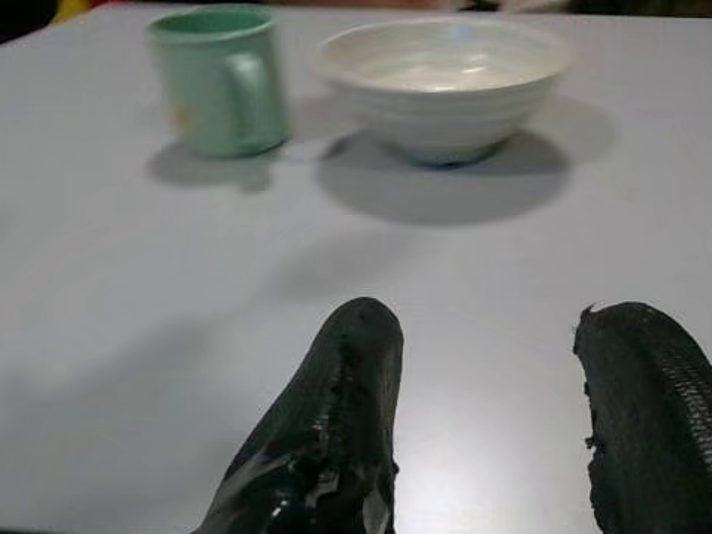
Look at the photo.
How wide does the hand have to open to take the mug? Reply in plain English.
=> Around 0.071 meters, I'd say.
Depth of the mug from the viewer? Reply in plain English.
=> 0.367 meters from the camera.
